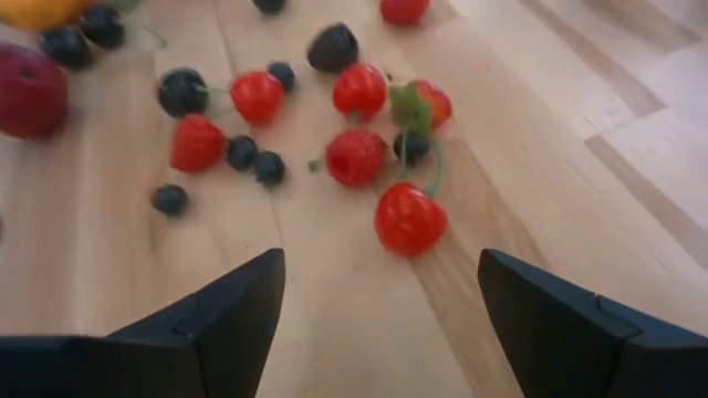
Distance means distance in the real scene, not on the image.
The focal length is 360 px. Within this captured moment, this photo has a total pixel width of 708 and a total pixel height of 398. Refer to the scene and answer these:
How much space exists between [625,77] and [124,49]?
28.5 centimetres

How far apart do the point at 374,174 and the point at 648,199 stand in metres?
0.105

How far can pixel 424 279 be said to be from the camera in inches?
5.14

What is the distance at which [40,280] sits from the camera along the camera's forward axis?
0.151 metres

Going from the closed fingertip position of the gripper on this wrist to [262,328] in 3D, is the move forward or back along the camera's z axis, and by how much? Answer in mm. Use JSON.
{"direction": "back", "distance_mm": 24}

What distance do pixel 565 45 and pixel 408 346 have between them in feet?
0.548

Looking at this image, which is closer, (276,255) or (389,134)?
(276,255)

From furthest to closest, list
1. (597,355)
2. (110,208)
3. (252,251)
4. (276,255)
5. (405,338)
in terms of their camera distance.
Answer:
(110,208) > (252,251) > (405,338) > (276,255) > (597,355)

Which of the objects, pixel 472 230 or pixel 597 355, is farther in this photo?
pixel 472 230

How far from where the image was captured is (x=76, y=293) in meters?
0.146

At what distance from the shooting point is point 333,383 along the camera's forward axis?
117mm

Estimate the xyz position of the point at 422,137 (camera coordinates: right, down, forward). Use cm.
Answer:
(2.7, -2.7, 14.7)

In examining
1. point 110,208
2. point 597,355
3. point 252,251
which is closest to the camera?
point 597,355

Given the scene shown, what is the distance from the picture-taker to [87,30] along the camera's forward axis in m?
0.219

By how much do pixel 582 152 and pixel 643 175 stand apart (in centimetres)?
2.3

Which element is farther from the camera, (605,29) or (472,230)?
(605,29)

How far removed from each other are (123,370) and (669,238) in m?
0.163

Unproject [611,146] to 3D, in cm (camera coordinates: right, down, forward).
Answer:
(10.6, -2.4, 14.8)

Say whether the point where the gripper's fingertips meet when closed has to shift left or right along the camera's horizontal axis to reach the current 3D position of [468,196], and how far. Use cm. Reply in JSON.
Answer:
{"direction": "right", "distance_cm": 3.5}

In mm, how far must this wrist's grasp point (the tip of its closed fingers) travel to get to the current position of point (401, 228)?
19

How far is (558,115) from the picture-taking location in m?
0.159

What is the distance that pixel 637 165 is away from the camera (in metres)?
0.142

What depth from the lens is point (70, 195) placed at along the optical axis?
173mm

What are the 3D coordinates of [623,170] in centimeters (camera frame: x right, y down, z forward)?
(10.7, -1.3, 14.2)

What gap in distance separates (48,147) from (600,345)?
253mm

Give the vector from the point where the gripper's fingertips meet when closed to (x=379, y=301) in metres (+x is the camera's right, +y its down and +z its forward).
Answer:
(-0.002, 0.016, 0.019)

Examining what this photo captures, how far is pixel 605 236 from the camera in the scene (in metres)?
0.130
